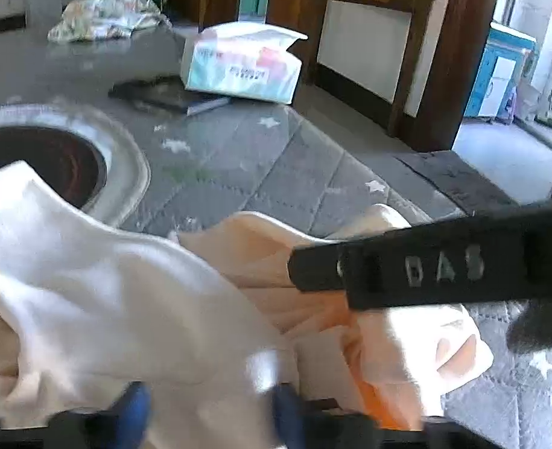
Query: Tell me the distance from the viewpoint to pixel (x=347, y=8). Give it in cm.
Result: 228 centimetres
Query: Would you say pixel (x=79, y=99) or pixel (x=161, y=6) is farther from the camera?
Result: pixel (x=161, y=6)
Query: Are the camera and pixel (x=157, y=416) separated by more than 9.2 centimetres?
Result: yes
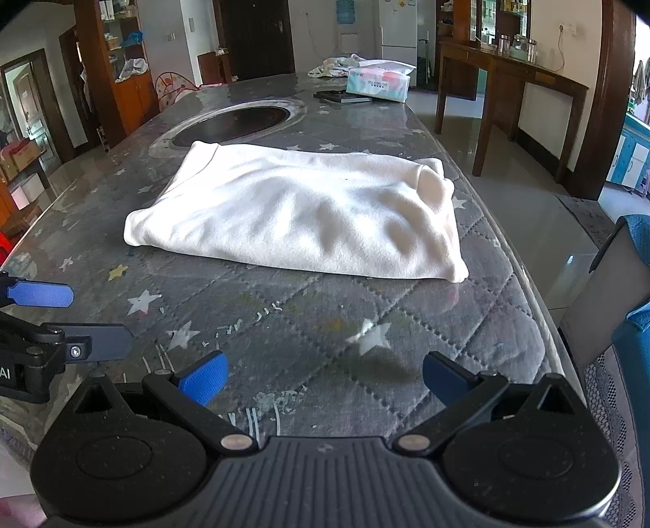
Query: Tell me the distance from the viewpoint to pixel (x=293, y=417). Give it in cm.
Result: 14 centimetres
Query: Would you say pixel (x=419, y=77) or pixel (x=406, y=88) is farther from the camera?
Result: pixel (x=419, y=77)
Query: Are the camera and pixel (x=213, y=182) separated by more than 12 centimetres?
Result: yes
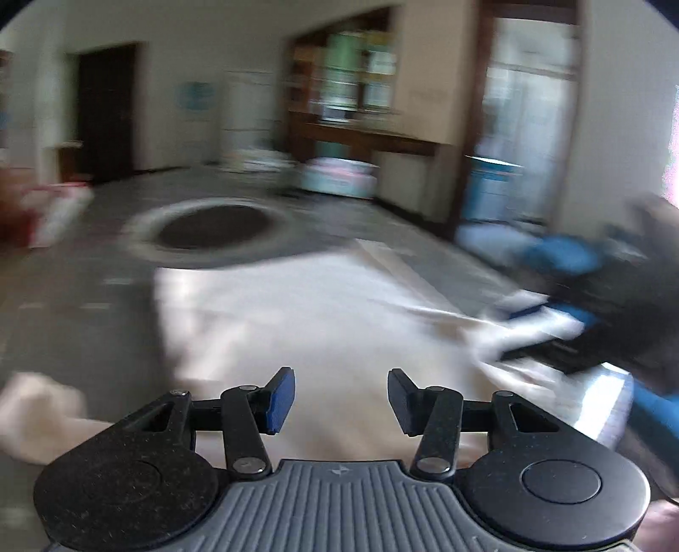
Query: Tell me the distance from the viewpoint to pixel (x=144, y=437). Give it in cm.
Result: 6 centimetres
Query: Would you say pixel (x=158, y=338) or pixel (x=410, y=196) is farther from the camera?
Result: pixel (x=410, y=196)
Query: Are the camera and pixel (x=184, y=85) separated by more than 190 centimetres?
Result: yes
